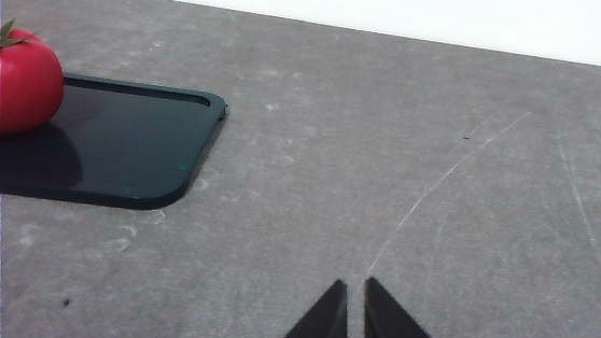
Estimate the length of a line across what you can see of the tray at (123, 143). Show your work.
Physical span ≈ 12.6 cm
Edge pixels: (26, 132), (204, 154)
Apparent span = √((204 − 26)² + (154 − 132)²) = 179 px
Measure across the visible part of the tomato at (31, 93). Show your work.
Physical span ≈ 6.7 cm
Edge pixels: (31, 33), (31, 128)
Apparent span = 128 − 33 = 95 px
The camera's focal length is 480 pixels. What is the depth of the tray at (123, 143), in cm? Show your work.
Distance from the camera = focal length × physical span / apparent span = 480 × 12.6 / 179 = 33.8 cm
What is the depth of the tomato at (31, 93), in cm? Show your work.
Distance from the camera = focal length × physical span / apparent span = 480 × 6.7 / 95 = 33.9 cm
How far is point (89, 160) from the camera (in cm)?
33.4
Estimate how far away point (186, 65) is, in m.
0.500
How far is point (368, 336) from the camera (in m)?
0.107
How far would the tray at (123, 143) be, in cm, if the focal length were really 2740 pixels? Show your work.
Distance from the camera = focal length × physical span / apparent span = 2740 × 12.6 / 179 = 192.9 cm
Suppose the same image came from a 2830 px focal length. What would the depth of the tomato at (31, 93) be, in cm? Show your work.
Distance from the camera = focal length × physical span / apparent span = 2830 × 6.7 / 95 = 199.6 cm
